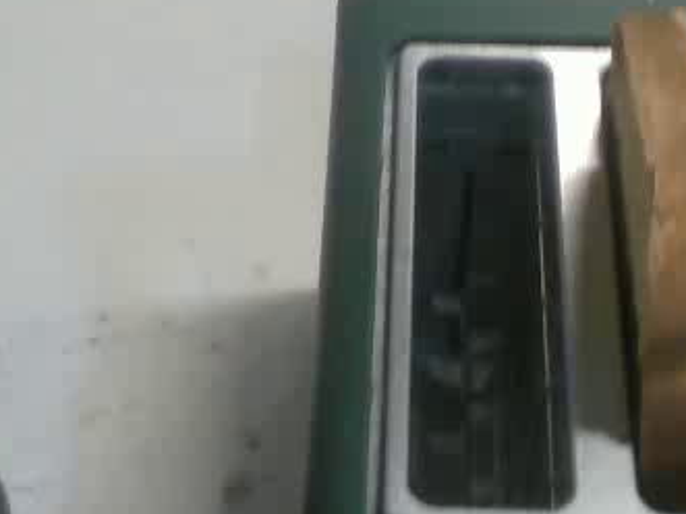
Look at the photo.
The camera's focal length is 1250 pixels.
What's the range from the camera to the bread slice near 672,299? Give it in cm. Roughly is fine. Just the number. -> 24
distance from camera to point 556,135? Give it in cm. Roughly is fine. Just the number. -> 32
Estimate how far from the lens point 606,382 is. Give it in cm. Roughly is fine. Just the number. -> 28
closer one? point 407,488 / point 490,146 -> point 407,488
What is the true 3D distance from point 606,382 to the bread slice near 672,299? Give it in cm. Roughly is fine. Just the number. -> 4
How far is point 287,79 from me, looking through this camera? Give it in cm. Roughly is fine. Just the number. -> 55
